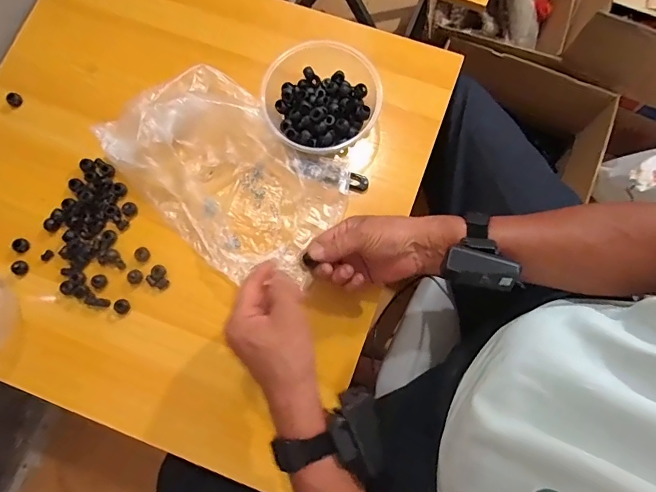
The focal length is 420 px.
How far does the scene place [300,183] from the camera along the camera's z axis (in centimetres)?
52.6

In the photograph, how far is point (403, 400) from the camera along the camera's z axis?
1.914ft

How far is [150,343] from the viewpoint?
0.511 metres

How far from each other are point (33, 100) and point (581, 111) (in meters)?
0.990

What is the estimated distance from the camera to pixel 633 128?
90.2cm

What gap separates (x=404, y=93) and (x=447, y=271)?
27.9 centimetres

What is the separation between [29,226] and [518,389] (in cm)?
58.7

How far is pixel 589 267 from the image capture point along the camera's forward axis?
39.5 cm

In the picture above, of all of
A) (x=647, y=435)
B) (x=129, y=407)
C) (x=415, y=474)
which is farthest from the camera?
(x=415, y=474)

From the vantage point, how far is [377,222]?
440mm

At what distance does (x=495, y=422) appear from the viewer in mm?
322

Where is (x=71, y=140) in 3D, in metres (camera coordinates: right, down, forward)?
(-0.341, -0.141, 0.569)

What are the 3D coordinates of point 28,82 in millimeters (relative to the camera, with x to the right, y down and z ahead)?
(-403, -220, 576)

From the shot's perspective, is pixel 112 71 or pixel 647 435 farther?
pixel 112 71

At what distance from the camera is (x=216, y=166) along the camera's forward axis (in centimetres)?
54.9

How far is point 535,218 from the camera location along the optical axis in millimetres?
416

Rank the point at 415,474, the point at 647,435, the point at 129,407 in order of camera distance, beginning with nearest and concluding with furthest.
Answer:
the point at 647,435 < the point at 129,407 < the point at 415,474

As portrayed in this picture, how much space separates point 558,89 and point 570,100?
0.129 feet

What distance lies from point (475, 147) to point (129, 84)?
19.05 inches

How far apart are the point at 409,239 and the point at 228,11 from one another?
42.8 centimetres

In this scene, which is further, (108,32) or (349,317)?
(108,32)

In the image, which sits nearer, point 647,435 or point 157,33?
point 647,435

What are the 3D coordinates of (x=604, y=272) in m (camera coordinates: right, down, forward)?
(0.260, 0.025, 0.392)
